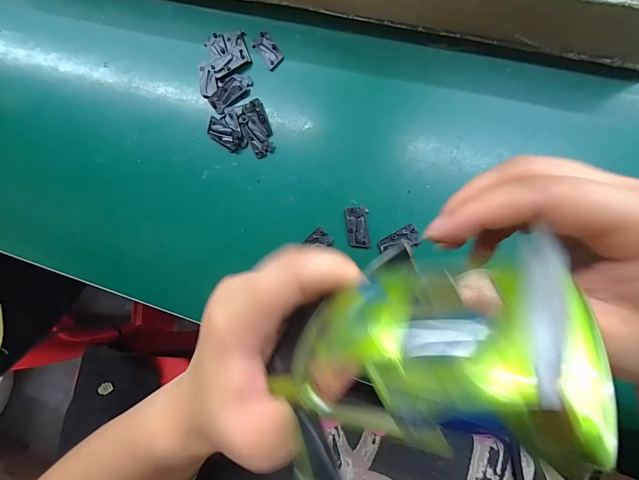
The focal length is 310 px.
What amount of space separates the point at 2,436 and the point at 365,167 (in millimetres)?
1542

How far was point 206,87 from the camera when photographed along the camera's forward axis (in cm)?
28.1

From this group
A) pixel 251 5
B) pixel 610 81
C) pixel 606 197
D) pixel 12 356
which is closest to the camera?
pixel 606 197

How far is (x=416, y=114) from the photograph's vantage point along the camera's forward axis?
0.841 feet

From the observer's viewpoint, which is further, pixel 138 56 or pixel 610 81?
pixel 138 56

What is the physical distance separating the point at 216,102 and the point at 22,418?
1.463 m

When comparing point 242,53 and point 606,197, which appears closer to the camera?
point 606,197

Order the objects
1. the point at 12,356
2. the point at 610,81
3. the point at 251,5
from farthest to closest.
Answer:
the point at 12,356
the point at 251,5
the point at 610,81

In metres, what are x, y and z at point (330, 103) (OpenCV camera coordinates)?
(0.010, -0.118, 0.270)

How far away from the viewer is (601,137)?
0.243 metres

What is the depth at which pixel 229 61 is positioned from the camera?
10.89 inches

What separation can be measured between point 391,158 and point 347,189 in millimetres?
44

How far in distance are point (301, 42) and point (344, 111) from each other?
0.242 feet

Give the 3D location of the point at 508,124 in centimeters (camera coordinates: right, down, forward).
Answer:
(15.0, -9.2, 24.8)

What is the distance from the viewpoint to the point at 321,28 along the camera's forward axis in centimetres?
27.0

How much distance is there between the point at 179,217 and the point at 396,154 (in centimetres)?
19.8

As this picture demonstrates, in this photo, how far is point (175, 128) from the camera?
11.28 inches

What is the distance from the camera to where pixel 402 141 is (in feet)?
0.848

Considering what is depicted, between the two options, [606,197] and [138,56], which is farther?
[138,56]

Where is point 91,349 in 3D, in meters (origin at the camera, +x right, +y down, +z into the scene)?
(-0.377, 0.180, 0.517)

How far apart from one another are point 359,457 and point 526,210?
0.617ft

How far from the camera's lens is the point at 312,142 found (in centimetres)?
27.1

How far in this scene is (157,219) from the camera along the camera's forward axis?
0.284m
